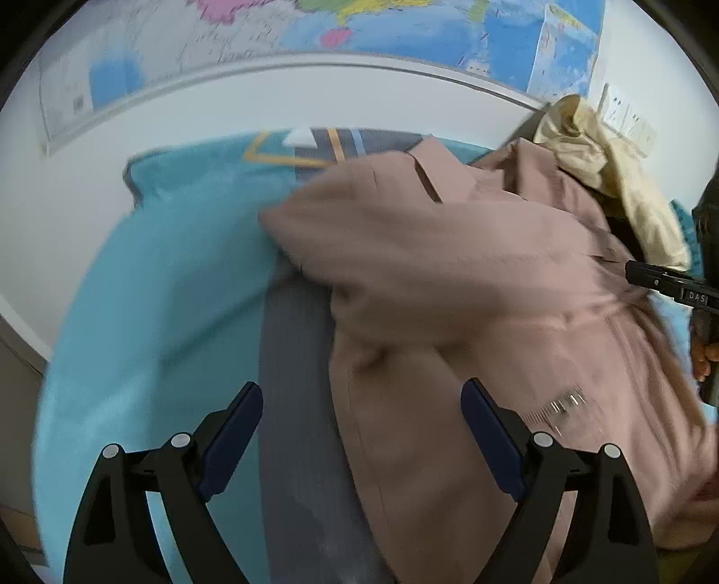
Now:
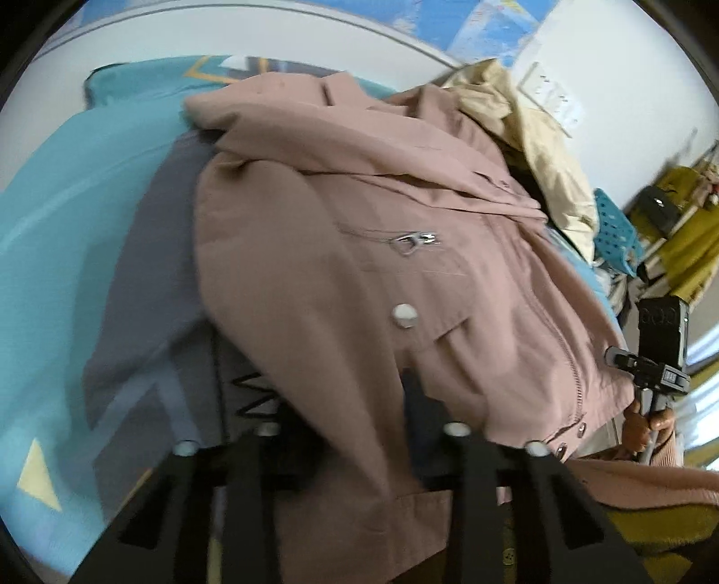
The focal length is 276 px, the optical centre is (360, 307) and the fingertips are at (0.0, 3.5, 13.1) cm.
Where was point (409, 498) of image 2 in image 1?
out of view
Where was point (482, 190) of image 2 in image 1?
[606, 296]
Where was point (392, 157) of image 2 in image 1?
[532, 304]
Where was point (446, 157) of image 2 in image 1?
[572, 261]
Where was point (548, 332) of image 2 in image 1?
[660, 450]
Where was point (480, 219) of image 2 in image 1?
[608, 328]
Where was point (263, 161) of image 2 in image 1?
[404, 355]
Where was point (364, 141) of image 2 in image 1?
[504, 295]
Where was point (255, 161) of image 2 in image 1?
[394, 354]
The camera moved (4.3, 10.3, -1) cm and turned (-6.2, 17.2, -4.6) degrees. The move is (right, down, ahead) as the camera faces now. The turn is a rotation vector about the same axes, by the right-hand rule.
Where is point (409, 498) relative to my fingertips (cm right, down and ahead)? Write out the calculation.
Match in image 1: out of view, so can't triangulate
Depth by eye ≈ 8.8 cm
Right of the camera ≈ 1.9 cm
Down from the camera ≈ 7.4 cm
From the fingertips = (right, down, depth) - fingertips = (1.9, 7.4, 8.8) - (0.0, 3.5, 13.1) = (1.9, 3.9, -4.3) cm
Between the fingers? no
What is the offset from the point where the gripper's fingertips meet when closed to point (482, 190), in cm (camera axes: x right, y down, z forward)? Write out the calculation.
Match in image 1: (606, 296)
Lens distortion: too large to triangulate
Depth by eye ≈ 25.9 cm
Right of the camera ≈ 13.2 cm
Down from the camera ≈ -12.7 cm
From the fingertips = (right, down, depth) - fingertips = (13.2, -12.7, 25.9) - (0.0, 3.5, 13.1) = (13.2, -16.2, 12.8) cm
Between the fingers? no
